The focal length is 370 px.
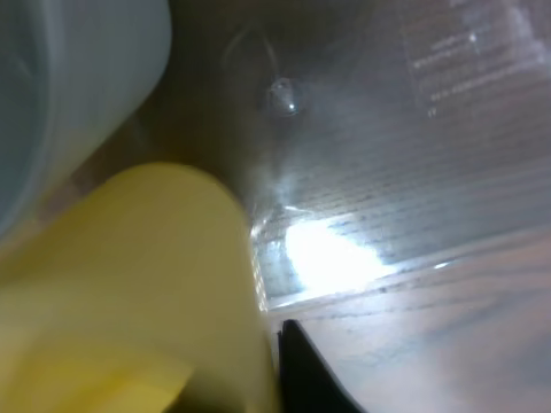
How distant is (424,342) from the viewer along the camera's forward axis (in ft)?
0.552

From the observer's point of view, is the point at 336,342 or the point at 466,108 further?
the point at 336,342

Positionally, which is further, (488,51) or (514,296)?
(514,296)

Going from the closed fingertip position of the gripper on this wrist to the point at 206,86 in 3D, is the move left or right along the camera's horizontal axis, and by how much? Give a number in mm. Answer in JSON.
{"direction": "left", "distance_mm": 18}

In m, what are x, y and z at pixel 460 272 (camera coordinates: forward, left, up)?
(0.154, -0.075, -0.027)

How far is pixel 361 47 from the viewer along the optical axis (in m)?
0.120

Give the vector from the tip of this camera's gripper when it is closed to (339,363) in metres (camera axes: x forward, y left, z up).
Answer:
(0.079, -0.035, -0.039)

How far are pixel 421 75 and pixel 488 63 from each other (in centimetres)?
2.1

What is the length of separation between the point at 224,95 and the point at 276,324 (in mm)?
99

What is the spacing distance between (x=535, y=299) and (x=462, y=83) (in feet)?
0.323

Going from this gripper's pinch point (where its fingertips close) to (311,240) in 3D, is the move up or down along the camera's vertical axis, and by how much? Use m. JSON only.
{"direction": "up", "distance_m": 0.020}

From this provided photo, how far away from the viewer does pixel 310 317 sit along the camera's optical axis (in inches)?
6.42

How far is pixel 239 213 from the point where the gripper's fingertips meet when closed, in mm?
56

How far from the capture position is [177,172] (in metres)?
0.131

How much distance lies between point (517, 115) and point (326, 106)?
0.210 feet

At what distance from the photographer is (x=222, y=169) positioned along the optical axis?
0.447ft

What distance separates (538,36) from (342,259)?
9.8cm

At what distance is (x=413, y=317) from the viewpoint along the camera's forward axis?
16.3 cm

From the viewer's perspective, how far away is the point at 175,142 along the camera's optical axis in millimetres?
132

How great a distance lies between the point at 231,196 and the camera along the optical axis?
0.141 m

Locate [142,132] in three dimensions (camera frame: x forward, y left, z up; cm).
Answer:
(13.1, 4.7, 2.6)

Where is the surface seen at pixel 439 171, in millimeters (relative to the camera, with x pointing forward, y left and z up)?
(137, -58, 13)

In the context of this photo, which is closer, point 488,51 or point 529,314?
point 488,51

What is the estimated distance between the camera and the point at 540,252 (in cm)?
15.0

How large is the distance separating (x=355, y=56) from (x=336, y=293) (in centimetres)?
9.2
